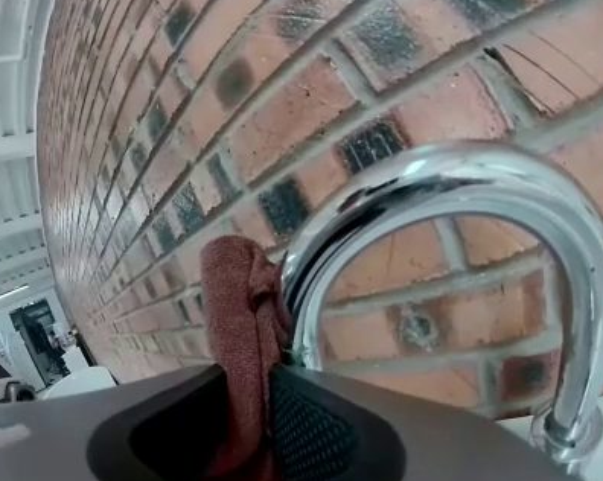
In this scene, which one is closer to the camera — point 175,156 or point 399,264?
point 399,264

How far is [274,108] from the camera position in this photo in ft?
0.54

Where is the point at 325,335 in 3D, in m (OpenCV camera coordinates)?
(0.023, 0.087, 0.203)

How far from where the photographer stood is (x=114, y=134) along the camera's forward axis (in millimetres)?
288

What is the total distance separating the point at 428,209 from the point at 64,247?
5.249ft

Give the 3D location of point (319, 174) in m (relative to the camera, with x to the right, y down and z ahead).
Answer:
(0.013, -0.048, 0.166)

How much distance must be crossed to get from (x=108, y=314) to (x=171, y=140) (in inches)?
31.23

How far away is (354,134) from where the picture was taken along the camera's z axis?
14.8 centimetres

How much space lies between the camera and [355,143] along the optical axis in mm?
149

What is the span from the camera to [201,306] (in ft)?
0.94

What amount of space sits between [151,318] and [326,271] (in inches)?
18.48

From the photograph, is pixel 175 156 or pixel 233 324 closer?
pixel 233 324

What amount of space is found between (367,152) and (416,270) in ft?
0.28

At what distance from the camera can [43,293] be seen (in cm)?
238.1

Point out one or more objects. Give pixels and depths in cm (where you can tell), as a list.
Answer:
- faucet (465,181): 5.8 cm
- cloth (227,308)

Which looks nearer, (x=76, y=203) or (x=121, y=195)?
(x=121, y=195)

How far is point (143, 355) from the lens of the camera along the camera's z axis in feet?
1.76

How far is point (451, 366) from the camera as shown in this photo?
0.506 ft
